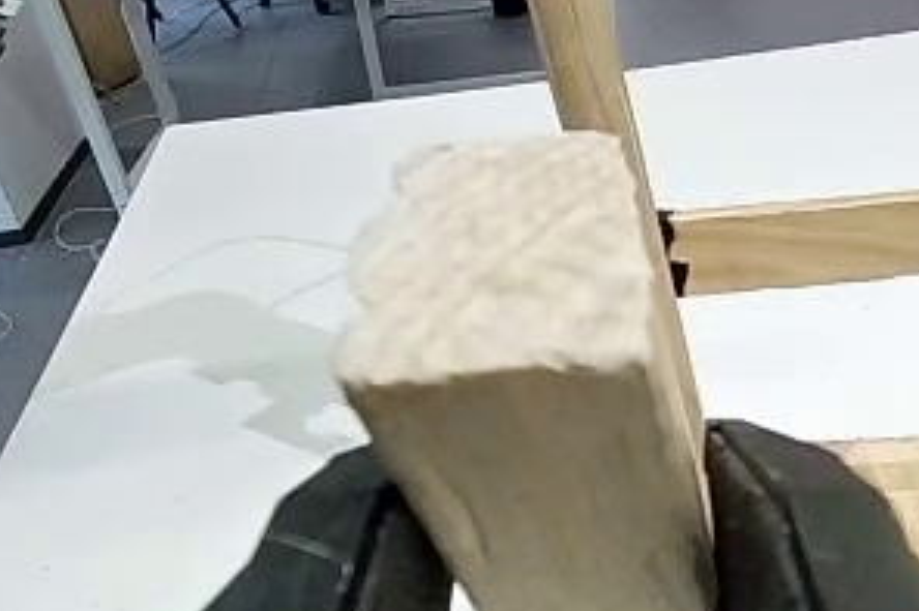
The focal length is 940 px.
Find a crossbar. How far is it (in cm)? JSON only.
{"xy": [846, 240], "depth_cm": 20.2}
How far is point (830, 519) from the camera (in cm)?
7.6
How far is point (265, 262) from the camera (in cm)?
57.5
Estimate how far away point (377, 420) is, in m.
0.070
